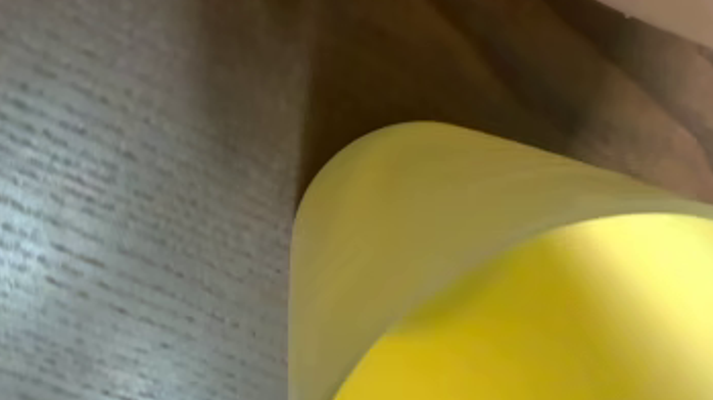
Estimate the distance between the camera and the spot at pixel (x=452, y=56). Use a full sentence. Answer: In this image, the depth of the spot at pixel (x=452, y=56) is roughly 15.1 cm.
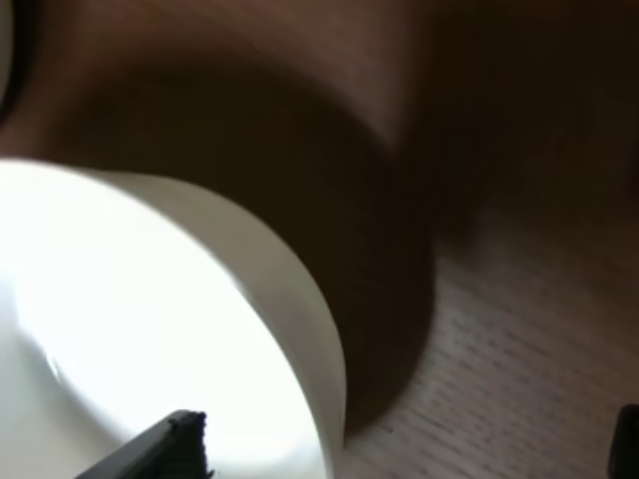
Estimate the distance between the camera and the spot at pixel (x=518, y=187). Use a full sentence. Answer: In this image, the depth of the spot at pixel (x=518, y=187) is roughly 12.6 cm.
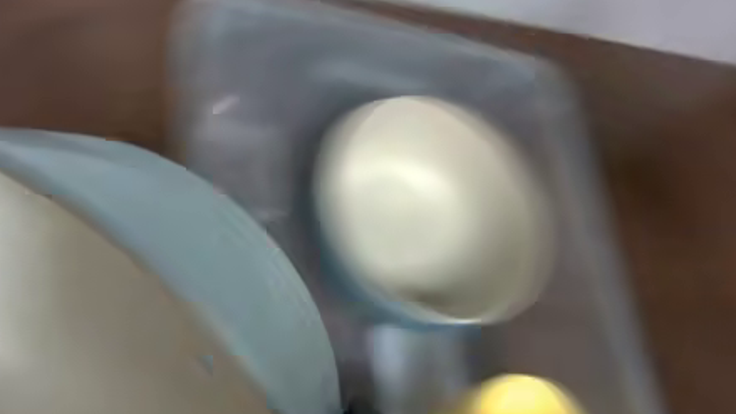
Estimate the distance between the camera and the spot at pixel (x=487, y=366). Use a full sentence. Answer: In this image, the depth of the spot at pixel (x=487, y=366) is roughly 44.8 cm.
